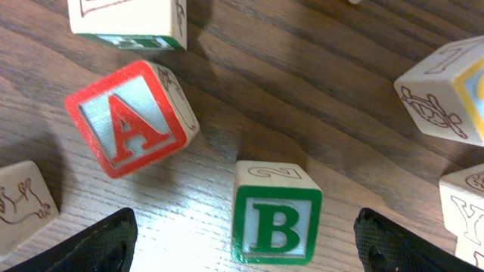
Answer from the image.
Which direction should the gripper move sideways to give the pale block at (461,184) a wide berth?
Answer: left
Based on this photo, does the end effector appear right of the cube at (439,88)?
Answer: nope
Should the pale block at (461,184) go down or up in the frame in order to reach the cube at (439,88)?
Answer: up
